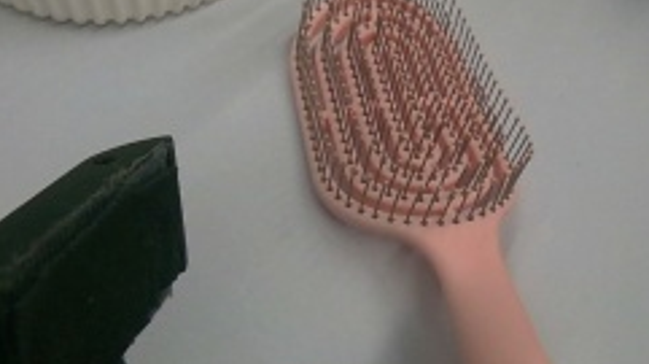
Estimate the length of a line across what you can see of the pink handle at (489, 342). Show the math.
True size ≈ 2.0 cm
Edges: (461, 355), (530, 326)
Size in pixels = √((530 - 461)² + (355 - 326)²) = 75 px
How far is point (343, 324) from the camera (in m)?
0.17
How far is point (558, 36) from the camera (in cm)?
28.7
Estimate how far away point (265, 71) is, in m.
0.23
